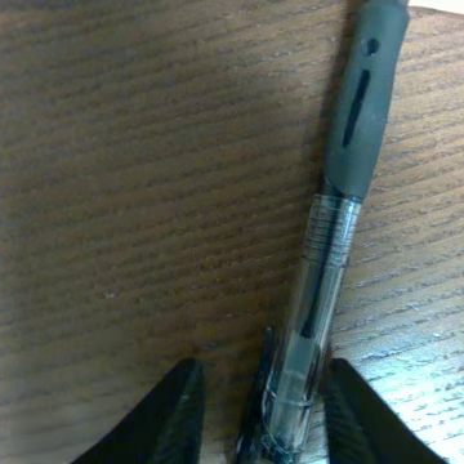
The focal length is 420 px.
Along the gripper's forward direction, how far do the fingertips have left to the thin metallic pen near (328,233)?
1.2 centimeters.
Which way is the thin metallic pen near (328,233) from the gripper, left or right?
Right.
